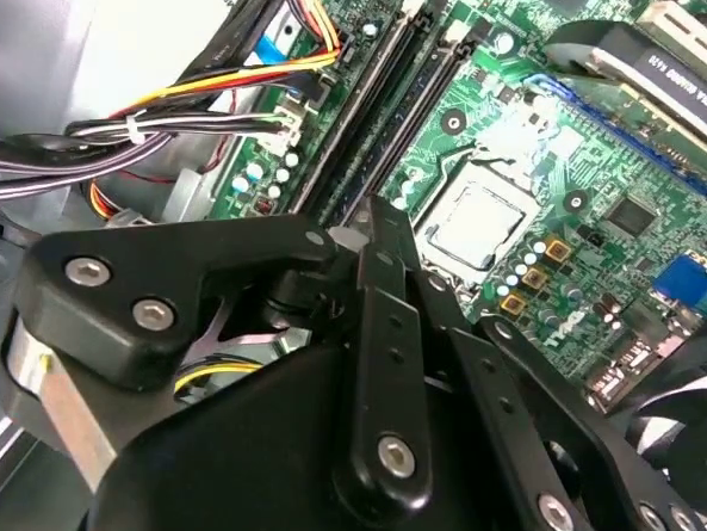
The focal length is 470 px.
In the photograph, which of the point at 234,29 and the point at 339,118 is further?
the point at 339,118

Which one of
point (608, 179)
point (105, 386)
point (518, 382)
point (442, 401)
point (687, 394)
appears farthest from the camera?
point (608, 179)

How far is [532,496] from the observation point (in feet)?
0.224

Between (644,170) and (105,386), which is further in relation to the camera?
(644,170)

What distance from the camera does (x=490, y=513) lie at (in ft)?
0.235

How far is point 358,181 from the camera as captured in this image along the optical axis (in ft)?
0.745

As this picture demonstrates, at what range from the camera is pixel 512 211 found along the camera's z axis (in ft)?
0.770

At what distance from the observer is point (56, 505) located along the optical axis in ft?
0.707

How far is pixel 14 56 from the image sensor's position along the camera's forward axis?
223mm

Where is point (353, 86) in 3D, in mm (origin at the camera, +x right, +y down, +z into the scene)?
(0, -81, 211)

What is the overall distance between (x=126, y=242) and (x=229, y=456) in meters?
0.044

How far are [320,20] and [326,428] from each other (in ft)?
0.481

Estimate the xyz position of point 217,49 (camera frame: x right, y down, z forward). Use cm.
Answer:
(-4.6, -7.3, 15.7)

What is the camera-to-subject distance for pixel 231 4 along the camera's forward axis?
16.5 centimetres

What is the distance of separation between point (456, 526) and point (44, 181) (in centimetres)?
17.1

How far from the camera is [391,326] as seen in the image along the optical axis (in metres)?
0.093

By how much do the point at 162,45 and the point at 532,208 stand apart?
0.642ft

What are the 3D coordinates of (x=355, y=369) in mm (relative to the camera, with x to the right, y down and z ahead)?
(0, 17, 79)

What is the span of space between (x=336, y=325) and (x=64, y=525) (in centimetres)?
19.6

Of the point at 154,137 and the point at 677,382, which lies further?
the point at 677,382

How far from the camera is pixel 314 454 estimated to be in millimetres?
68

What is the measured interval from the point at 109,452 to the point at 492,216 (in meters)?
0.206

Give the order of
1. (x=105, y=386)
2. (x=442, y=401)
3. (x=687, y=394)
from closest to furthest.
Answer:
(x=105, y=386), (x=442, y=401), (x=687, y=394)
